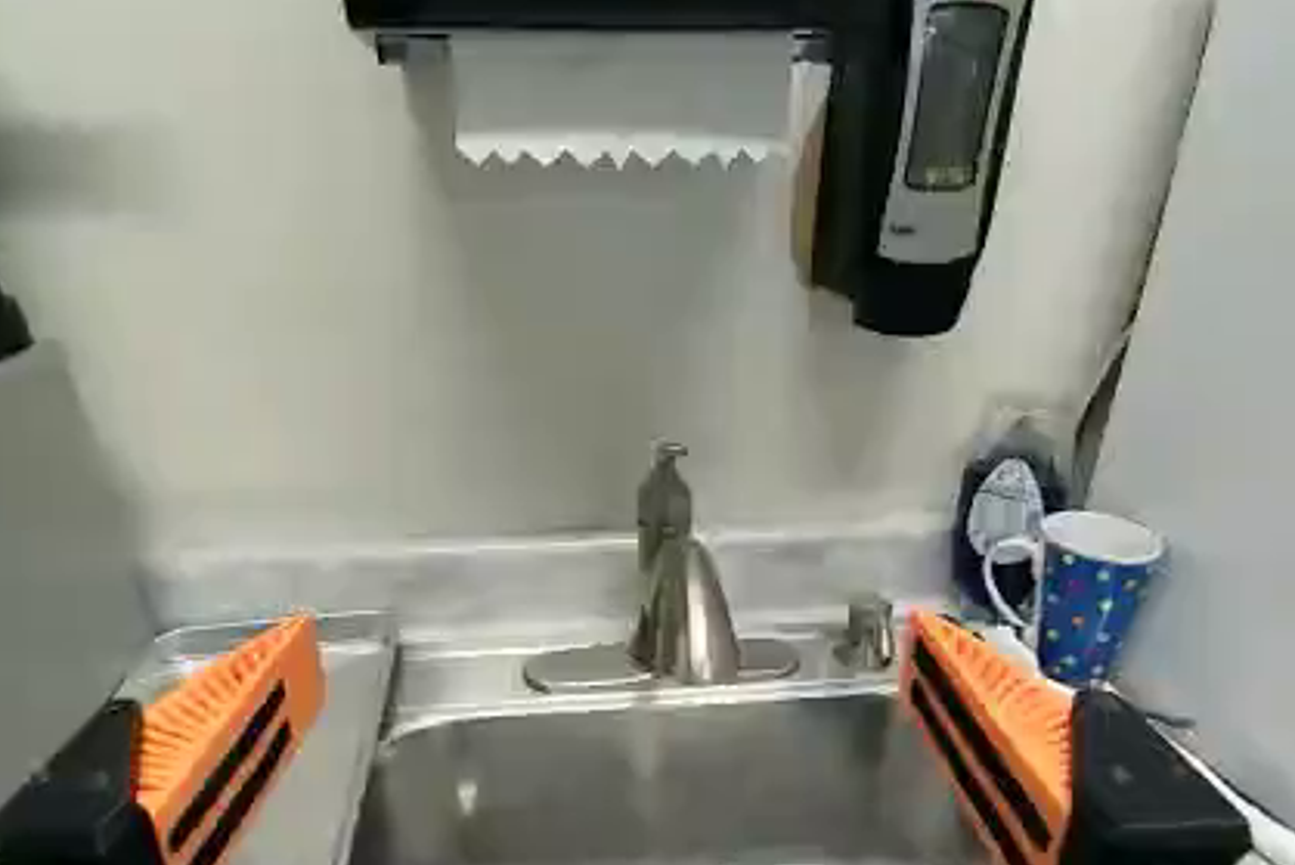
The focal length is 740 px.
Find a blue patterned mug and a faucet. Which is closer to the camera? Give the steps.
Blue patterned mug: at (1095, 562), depth ≈ 60.6 cm
Faucet: at (683, 634), depth ≈ 44.6 cm
Depths: 44.6 < 60.6
Closer: faucet
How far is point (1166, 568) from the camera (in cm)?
61.6
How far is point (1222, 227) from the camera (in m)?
0.556
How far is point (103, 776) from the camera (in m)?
0.116
